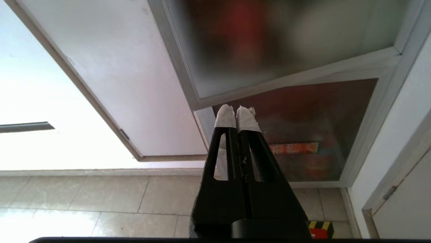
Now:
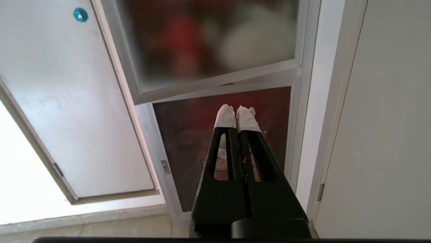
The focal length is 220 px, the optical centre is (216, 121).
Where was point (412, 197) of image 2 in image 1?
out of view
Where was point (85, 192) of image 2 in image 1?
[149, 152]
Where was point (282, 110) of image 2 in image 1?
[359, 103]
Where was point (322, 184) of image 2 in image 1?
[395, 186]
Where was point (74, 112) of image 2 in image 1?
[132, 88]
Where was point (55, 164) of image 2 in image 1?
[121, 130]
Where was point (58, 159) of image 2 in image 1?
[123, 126]
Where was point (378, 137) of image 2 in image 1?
out of view
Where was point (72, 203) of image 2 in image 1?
[138, 160]
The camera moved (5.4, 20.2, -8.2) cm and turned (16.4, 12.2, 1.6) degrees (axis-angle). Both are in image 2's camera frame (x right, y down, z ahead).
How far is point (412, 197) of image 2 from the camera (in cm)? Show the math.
Same point in image 1: out of view, so can't triangulate
Depth by eye ≈ 48.3 cm
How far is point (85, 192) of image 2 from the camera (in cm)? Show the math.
Same point in image 1: (149, 152)
Lens distortion: small
Corrected for the turn = (149, 152) rotated by (-16.4, -12.2, -1.6) degrees = (86, 231)
Disparity in y = 231 - 192 = 39 px
Pixels from centre = 231 - 121 = 110 px
Depth = (focal length * move down - pixels from centre * move ahead) / disparity = (220 * 20.2 - 110 * (-8.2)) / 39 = (4444 - (-902)) / 39 = 5346 / 39 = 137.1 cm
